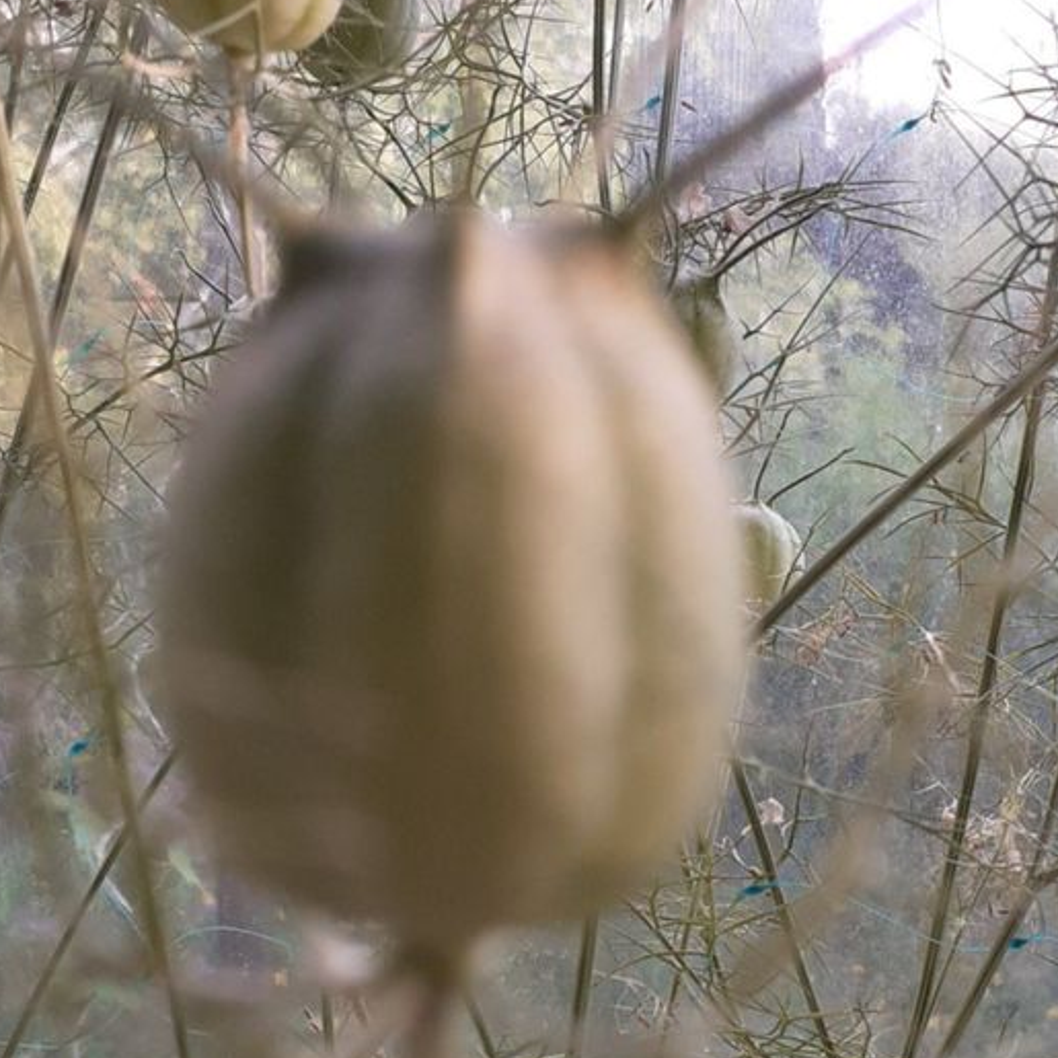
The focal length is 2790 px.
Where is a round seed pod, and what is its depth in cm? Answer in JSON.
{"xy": [455, 584], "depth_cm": 9.4}
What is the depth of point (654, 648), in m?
0.096
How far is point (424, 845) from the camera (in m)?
0.095
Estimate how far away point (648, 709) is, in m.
0.096
